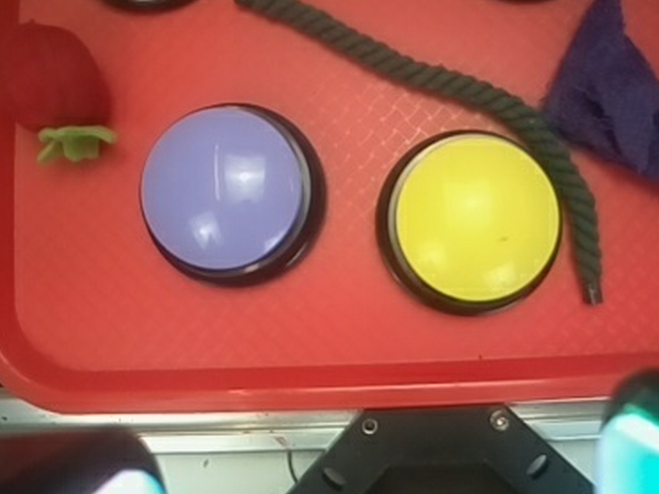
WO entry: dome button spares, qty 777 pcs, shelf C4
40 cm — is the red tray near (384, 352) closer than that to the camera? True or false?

true

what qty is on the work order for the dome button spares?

777 pcs

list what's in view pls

A red tray holding a purple button, a yellow button, a dark green rope, a dark purple cloth and a red strawberry-like item with a green top, with gripper parts at the bottom edge.

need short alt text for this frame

Wrist-cam view of two push buttons and other items

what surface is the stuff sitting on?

a red textured tray

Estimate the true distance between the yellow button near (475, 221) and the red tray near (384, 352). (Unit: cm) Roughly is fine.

8

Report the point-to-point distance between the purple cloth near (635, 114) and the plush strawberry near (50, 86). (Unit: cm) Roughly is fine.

26

